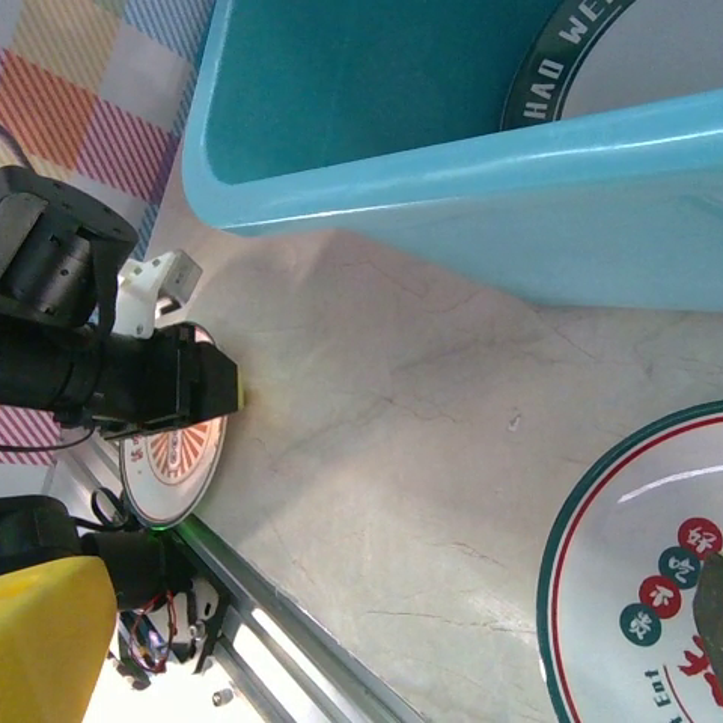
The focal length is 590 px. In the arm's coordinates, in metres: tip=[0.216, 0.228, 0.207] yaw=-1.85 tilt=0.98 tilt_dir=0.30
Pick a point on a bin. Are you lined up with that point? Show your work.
Bin: pixel (553, 151)
Going straight down, the gripper lands at: (714, 563)
Offset right in the picture ≈ 0.028 m, after correcting for the viewing angle (in raw pixels, the point is left of the landing spot)
Offset up in the picture ≈ 0.074 m
Picture right, in the arm's axes = (cos(yaw), sin(yaw)) = (cos(-1.85), sin(-1.85)) = (-0.276, -0.961)
Picture up, in the arm's axes = (-sin(yaw), cos(yaw)) = (0.961, -0.276)
Move = offset right * picture right + offset up * picture up = 0.028 * (-0.276, -0.961) + 0.074 * (0.961, -0.276) = (0.063, -0.047) m
New position = tip + move = (0.216, 0.228) + (0.063, -0.047) = (0.279, 0.181) m
Distance to move = sqrt(0.063^2 + (-0.047)^2) = 0.079 m
Lined up (within 0.02 m)? 0.079 >= 0.02, so no
